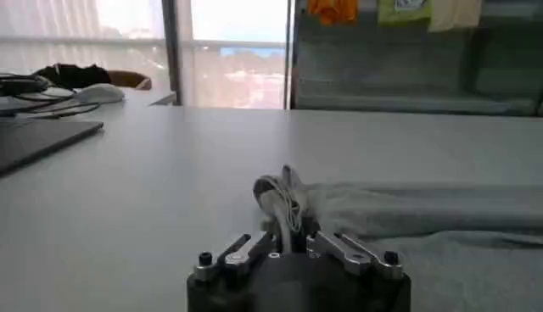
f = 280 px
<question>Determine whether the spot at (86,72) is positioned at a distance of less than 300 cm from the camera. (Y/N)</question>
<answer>Y</answer>
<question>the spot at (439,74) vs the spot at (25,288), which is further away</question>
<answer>the spot at (439,74)</answer>
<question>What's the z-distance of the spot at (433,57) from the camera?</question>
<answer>143.3 cm</answer>
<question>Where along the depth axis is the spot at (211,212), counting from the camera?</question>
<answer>24.4 cm</answer>
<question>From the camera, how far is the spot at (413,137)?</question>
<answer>46.6 cm</answer>
